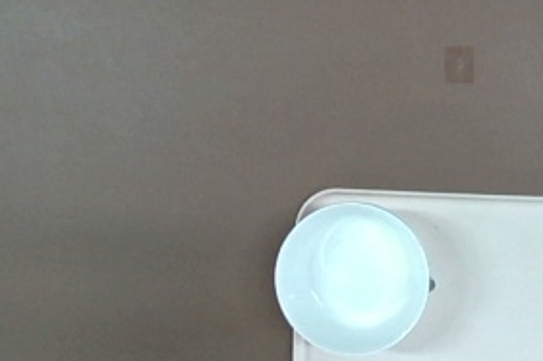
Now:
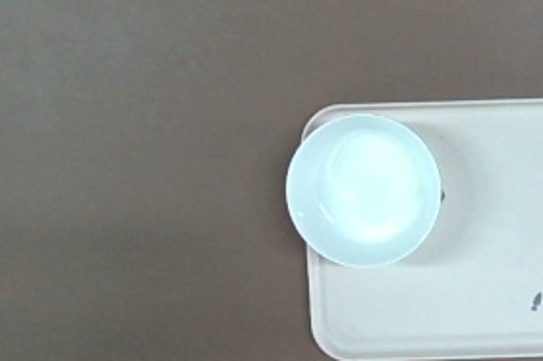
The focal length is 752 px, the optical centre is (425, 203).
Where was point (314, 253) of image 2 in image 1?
[299, 336]
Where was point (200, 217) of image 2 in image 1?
[190, 288]
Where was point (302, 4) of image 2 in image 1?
[307, 87]
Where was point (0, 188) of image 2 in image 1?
out of view
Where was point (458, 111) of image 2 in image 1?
[455, 202]
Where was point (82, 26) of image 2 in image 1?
[91, 93]
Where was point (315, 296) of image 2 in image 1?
out of view
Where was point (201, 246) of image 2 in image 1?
[190, 317]
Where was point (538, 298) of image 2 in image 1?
out of view
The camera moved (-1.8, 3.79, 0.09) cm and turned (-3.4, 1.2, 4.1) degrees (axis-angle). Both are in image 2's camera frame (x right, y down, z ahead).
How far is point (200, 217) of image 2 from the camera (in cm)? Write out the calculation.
Match in image 1: (190, 288)
Lens distortion: small
Corrected for the turn = (190, 288) rotated by (3.4, -1.2, -4.1) degrees = (179, 261)
Disparity in y = 261 − 217 = 44 px
Pixels from centre = 261 − 203 = 58 px
Depth = (focal length × move down − pixels from centre × move ahead) / disparity = (752 × 3.79 − 58 × 0.09) / 44 = (2850.08 − 5.22) / 44 = 2844.86 / 44 = 64.7 cm
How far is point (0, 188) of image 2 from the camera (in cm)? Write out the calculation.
Match in image 1: out of view, so can't triangulate
Depth by eye ≈ 62.8 cm
